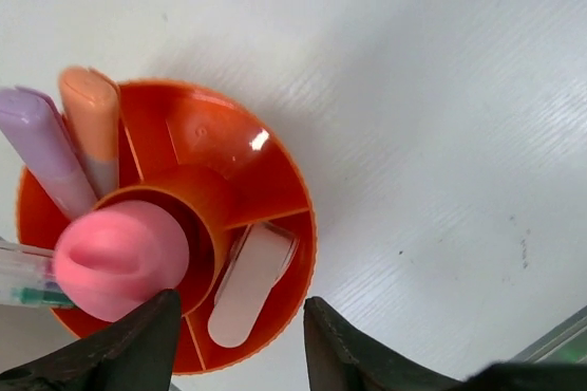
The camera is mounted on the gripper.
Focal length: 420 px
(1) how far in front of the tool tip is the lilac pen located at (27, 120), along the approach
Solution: Around 5.1 cm.
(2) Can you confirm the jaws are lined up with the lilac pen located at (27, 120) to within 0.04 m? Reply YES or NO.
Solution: NO.
